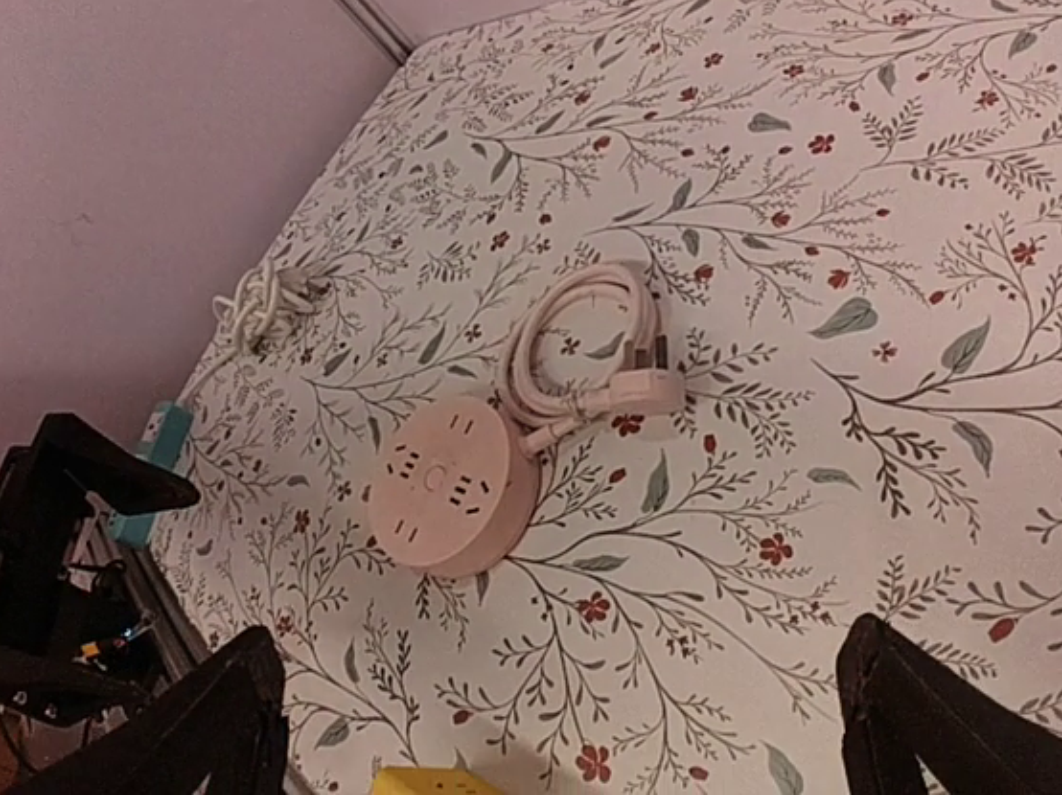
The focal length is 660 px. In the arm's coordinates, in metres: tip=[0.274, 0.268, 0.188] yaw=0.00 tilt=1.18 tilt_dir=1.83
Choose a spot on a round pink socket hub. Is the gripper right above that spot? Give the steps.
Round pink socket hub: pixel (455, 487)
Going straight down, the gripper lands at: (807, 708)
Offset right in the picture ~ -0.153 m
Offset up in the picture ~ 0.128 m
Picture right, in the arm's axes = (cos(yaw), sin(yaw)) = (cos(0.00), sin(0.00)) = (1.000, 0.000)
Picture up, in the arm's axes = (-sin(yaw), cos(yaw)) = (0.000, 1.000)
Move = offset right * picture right + offset up * picture up = -0.153 * (1.000, 0.000) + 0.128 * (0.000, 1.000) = (-0.153, 0.128) m
New position = tip + move = (0.274, 0.268) + (-0.153, 0.128) = (0.121, 0.396) m
Distance to move = sqrt((-0.153)**2 + 0.128**2) = 0.199 m
Lined up (within 0.02 m)? 0.199 >= 0.02, so no
